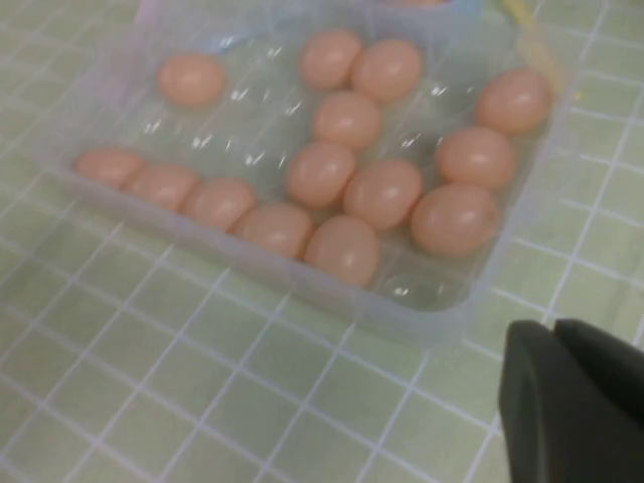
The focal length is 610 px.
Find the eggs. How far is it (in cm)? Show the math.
Pixel: (344, 249)
Edges: (314, 232), (378, 263)
Apparent span = √((378 - 314)² + (263 - 232)²) = 71 px
True span ≈ 4.2 cm
Depth = focal length · true span / apparent span = 610 · 4.2 / 71 = 36.1 cm
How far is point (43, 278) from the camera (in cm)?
44.1
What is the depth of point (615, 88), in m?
0.44
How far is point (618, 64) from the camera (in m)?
0.45
